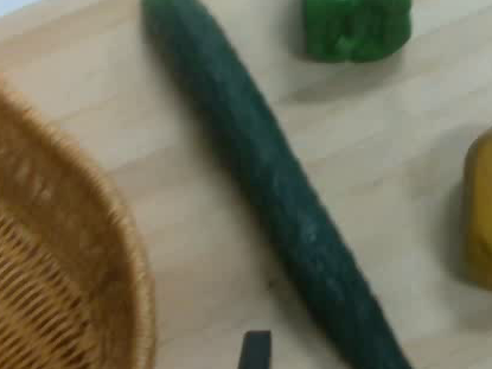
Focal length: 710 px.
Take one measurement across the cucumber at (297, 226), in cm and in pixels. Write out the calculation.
Physical size ≈ 3.3 cm
Endpoints: (271, 242), (326, 210)
Size in the image = √((326 - 271)² + (242 - 210)²) = 64 px
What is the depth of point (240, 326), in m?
0.386
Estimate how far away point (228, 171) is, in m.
0.419
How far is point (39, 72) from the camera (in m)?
0.450
